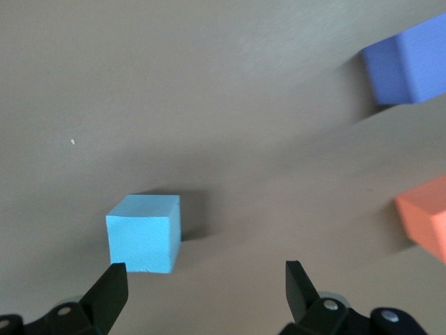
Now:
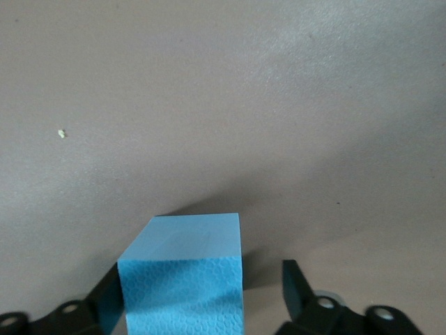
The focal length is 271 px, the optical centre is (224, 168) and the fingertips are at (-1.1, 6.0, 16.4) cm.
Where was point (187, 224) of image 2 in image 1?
[148, 200]
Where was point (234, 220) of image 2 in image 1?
[175, 200]
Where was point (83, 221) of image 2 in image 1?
[84, 195]
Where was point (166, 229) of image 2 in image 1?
[135, 202]
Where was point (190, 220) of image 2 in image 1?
[151, 197]
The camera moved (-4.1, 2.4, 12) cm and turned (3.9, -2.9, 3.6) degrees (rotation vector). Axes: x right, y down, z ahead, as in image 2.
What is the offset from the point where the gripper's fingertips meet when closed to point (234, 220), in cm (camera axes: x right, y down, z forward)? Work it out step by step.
In image 1: (175, 200)
Lens distortion: small
Corrected for the turn = (175, 200) rotated by (-3.9, 2.9, -3.6) degrees = (191, 221)
Shift in x = 191 − 234 = -43 px
Pixels from centre = 191 − 224 = -33 px
Depth = (focal length × move right − pixels from centre × move ahead) / shift = (271 × (-4.1) − (-33) × 12) / (-43) = (-1111.1 − (-396)) / (-43) = -715.1 / (-43) = 16.6 cm
Right of the camera = (x − centre x) × depth / focal length = (234 − 224) × 16.6 / 271 = 0.6 cm
Down from the camera = (y − centre y) × depth / focal length = (220 − 168) × 16.6 / 271 = 3.2 cm
Offset = (right, down, depth) − fingertips = (0.6, 3.2, 16.6) − (-1.1, 6.0, 16.4) = (1.7, -2.8, 0.2) cm
Is that point where the fingertips would close? no
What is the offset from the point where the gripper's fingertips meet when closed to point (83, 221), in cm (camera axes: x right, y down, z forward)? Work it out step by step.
In image 1: (84, 195)
Lens distortion: small
Corrected for the turn = (84, 195) rotated by (-3.9, 2.9, -3.6) degrees = (102, 221)
Shift in x = 102 − 83 = 19 px
Pixels from centre = 102 − 224 = -122 px
Depth = (focal length × move right − pixels from centre × move ahead) / shift = (271 × (-4.1) − (-122) × 12) / 19 = (-1111.1 − (-1464)) / 19 = 352.9 / 19 = 18.6 cm
Right of the camera = (x − centre x) × depth / focal length = (83 − 224) × 18.6 / 271 = -9.7 cm
Down from the camera = (y − centre y) × depth / focal length = (221 − 168) × 18.6 / 271 = 3.6 cm
Offset = (right, down, depth) − fingertips = (-9.7, 3.6, 18.6) − (-1.1, 6.0, 16.4) = (-8.6, -2.4, 2.2) cm
Is that point where the fingertips would close? no
